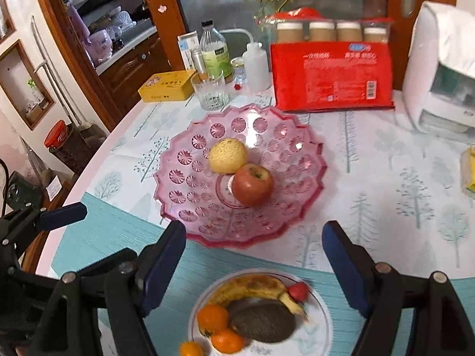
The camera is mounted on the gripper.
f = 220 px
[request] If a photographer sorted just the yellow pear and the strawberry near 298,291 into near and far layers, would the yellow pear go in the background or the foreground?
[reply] the background
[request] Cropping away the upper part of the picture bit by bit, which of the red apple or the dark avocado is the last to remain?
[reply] the dark avocado
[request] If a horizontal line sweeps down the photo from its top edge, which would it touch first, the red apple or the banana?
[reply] the red apple
